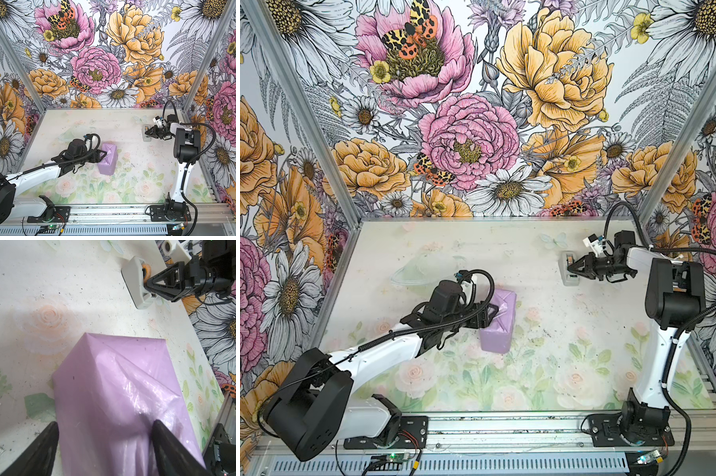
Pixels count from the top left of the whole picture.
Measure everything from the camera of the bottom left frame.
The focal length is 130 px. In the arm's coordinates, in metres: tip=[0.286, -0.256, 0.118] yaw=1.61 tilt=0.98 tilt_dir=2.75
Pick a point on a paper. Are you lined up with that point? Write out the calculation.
Paper: pixel (106, 372)
Spot straight below the gripper: (104, 430)
Gap right in the picture ≈ -0.010 m
Gap up in the picture ≈ 0.034 m
Picture right, in the arm's axes = (cos(yaw), sin(yaw)) = (cos(1.61), sin(1.61)) = (-0.039, 0.999)
Picture up, in the arm's axes = (-sin(yaw), cos(yaw)) = (-0.999, -0.039)
Move = gap right * picture right + gap up * picture up = -0.010 * (-0.039, 0.999) + 0.034 * (-0.999, -0.039) = (-0.034, -0.011) m
Target = tip + move = (0.286, -0.256) + (-0.034, -0.011) = (0.252, -0.267) m
Length of the move = sqrt((-0.034)^2 + (-0.011)^2) = 0.036 m
Lined up (within 0.02 m)? 0.036 >= 0.02, so no
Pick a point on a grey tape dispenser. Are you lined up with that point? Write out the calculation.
Grey tape dispenser: pixel (136, 281)
Spot straight below the gripper: (104, 430)
Gap right in the picture ≈ 0.145 m
Gap up in the picture ≈ 0.303 m
Picture right, in the arm's axes = (cos(yaw), sin(yaw)) = (cos(1.61), sin(1.61)) = (-0.039, 0.999)
Picture up, in the arm's axes = (-sin(yaw), cos(yaw)) = (-0.999, -0.039)
Move = gap right * picture right + gap up * picture up = 0.145 * (-0.039, 0.999) + 0.303 * (-0.999, -0.039) = (-0.308, 0.133) m
Target = tip + move = (0.286, -0.256) + (-0.308, 0.133) = (-0.022, -0.123) m
Length of the move = sqrt((-0.308)^2 + 0.133^2) = 0.335 m
Lined up (within 0.02 m)? 0.335 >= 0.02, so no
